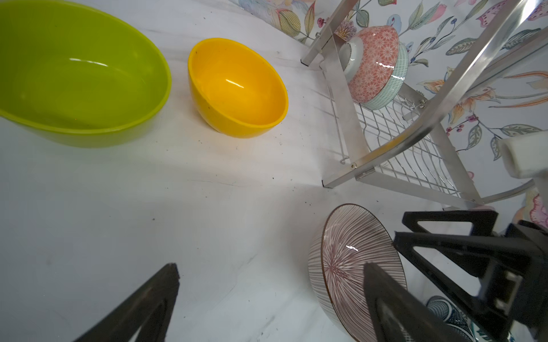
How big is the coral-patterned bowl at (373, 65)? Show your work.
Physical span ≈ 9.5 cm
Edges: (363, 29), (381, 89)
Apparent span = sqrt((381 - 363)^2 + (89 - 29)^2) = 63 px
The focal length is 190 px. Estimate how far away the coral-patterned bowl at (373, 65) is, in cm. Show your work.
Depth = focal length * physical span / apparent span = 190 * 9.5 / 63 = 28.7 cm
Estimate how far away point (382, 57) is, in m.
0.290
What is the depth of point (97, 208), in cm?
14.9
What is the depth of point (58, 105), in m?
0.155
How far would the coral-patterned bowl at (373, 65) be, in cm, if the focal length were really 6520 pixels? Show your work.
Depth = focal length * physical span / apparent span = 6520 * 9.5 / 63 = 983.2 cm
